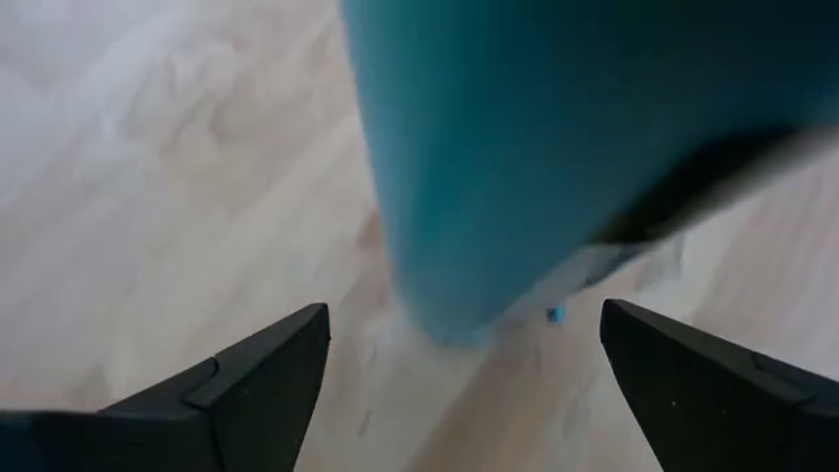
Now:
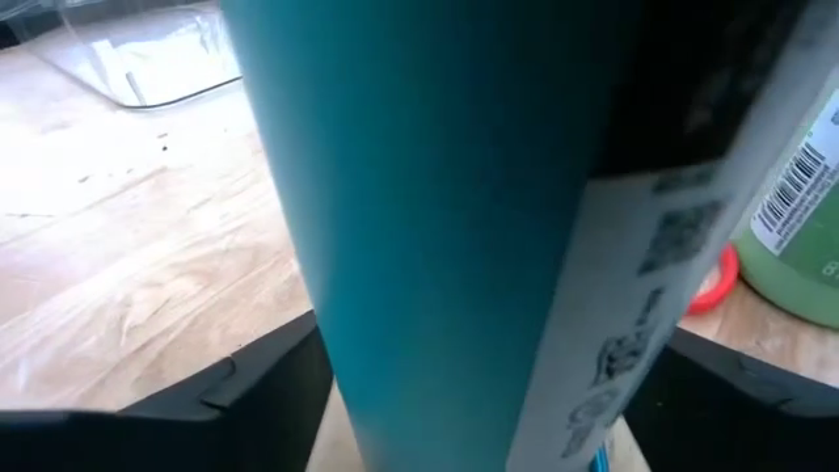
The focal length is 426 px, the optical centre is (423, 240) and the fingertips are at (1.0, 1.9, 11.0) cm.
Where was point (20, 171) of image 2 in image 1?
out of view
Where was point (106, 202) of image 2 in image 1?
out of view
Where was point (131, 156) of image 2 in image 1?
out of view
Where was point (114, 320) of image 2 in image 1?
[165, 77]
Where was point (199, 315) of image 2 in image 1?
[241, 74]
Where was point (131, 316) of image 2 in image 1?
[179, 73]
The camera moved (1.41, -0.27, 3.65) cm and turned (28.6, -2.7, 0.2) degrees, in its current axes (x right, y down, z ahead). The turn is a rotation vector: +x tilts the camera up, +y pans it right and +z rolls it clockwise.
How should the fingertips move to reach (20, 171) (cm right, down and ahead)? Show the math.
Same point in image 1: out of view, so can't triangulate
Depth ≈ 22.6 cm
Right of the camera ≈ -21.6 cm
Down from the camera ≈ -3.7 cm
From the fingertips = (right, down, depth) - fingertips = (-21.6, -3.7, 22.6) - (1.0, 1.9, 11.0) = (-22.6, -5.6, 11.6) cm
Between the fingers? no
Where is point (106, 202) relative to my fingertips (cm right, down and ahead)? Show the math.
Same point in image 1: out of view, so can't triangulate
Depth ≈ 20.2 cm
Right of the camera ≈ -15.2 cm
Down from the camera ≈ -1.8 cm
From the fingertips = (right, down, depth) - fingertips = (-15.2, -1.8, 20.2) - (1.0, 1.9, 11.0) = (-16.2, -3.7, 9.2) cm
Between the fingers? no
